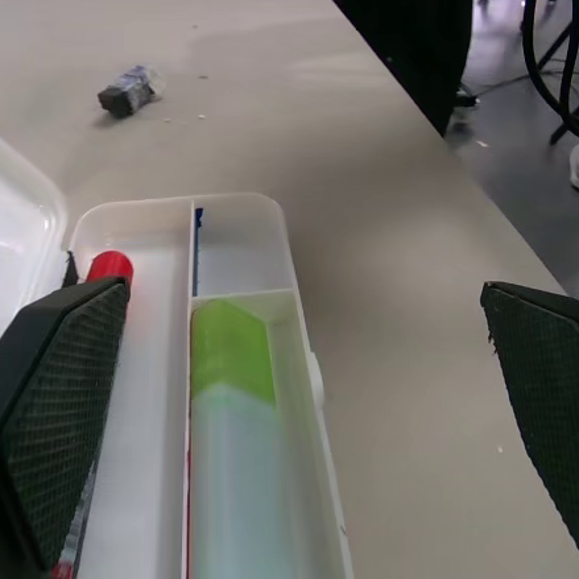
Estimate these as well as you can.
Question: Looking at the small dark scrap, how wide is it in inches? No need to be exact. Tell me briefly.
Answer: It measures about 1 inch.

